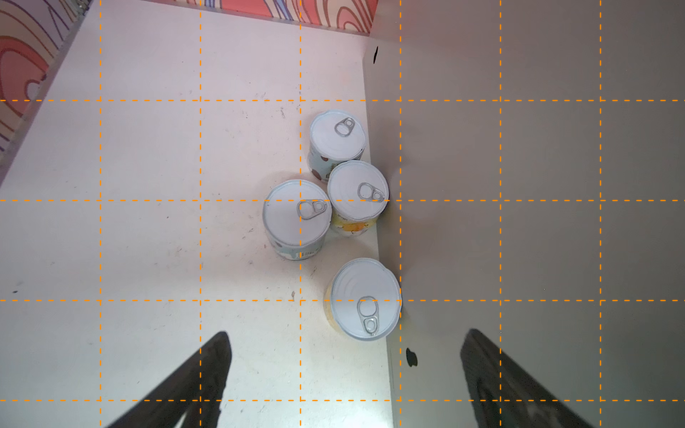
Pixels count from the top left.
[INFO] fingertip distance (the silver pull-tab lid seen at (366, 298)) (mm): 152
